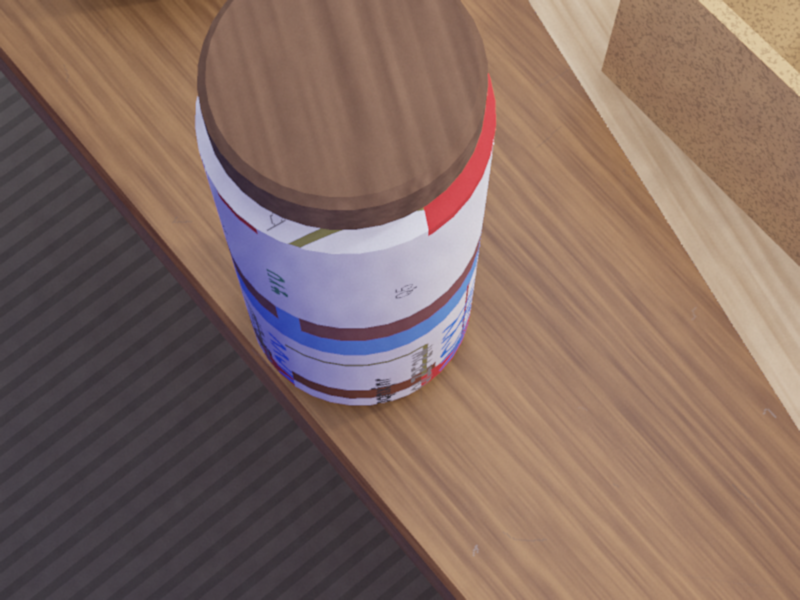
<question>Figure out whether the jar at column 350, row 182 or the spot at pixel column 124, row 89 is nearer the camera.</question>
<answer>the jar at column 350, row 182</answer>
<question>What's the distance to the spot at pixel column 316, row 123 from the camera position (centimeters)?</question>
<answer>approximately 30.8 cm</answer>
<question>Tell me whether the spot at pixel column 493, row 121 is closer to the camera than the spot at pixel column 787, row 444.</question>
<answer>yes</answer>
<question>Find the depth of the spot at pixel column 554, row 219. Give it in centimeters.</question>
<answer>approximately 46.2 cm</answer>
